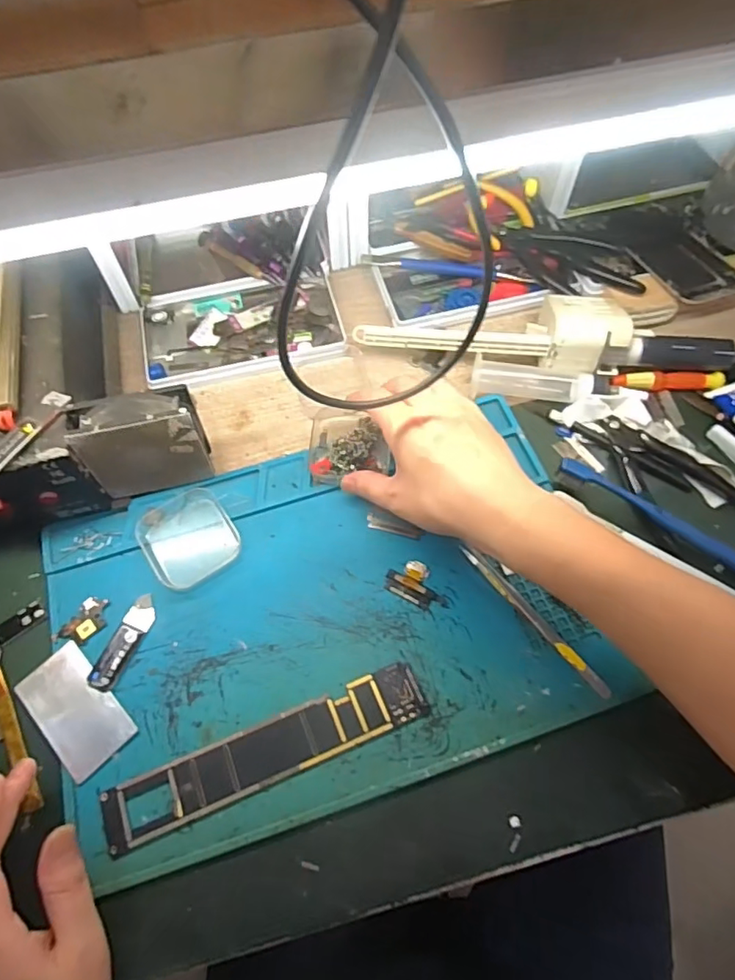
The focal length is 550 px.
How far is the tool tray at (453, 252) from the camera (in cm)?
52.3
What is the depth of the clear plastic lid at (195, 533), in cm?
40.6
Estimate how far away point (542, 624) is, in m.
0.37
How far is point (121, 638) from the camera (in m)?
0.37
